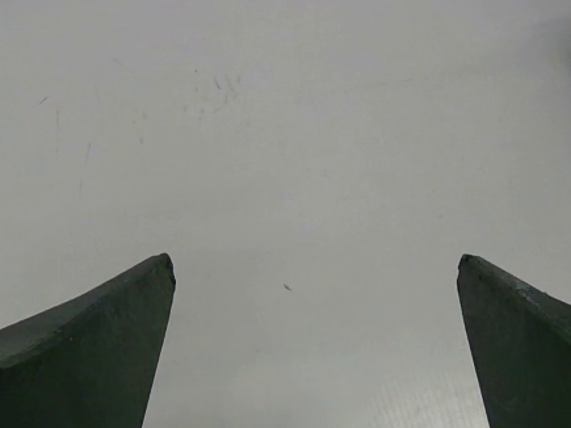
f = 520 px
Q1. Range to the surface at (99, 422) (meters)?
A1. I'd estimate 0.103 m.

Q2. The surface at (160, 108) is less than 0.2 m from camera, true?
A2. Nope

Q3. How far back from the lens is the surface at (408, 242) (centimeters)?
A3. About 39.4 cm.

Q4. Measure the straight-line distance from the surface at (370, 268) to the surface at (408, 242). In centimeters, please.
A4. Straight line: 3.7 cm.

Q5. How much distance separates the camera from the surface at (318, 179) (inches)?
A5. The surface at (318, 179) sits about 16.6 in away.

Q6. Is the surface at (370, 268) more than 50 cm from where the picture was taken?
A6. Nope

